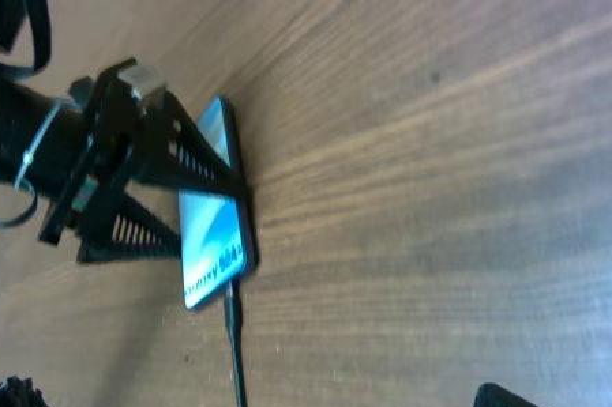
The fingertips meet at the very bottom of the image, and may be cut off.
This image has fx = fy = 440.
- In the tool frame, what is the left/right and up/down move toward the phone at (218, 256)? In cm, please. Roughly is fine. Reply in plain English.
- Aligning the claw with the phone at (218, 256) in the gripper's frame takes 3 centimetres to the left and 6 centimetres down.
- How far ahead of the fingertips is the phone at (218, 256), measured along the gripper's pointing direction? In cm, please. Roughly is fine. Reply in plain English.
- Depth-wise, along the approach, the phone at (218, 256) lies in front of the fingers by 19 centimetres.
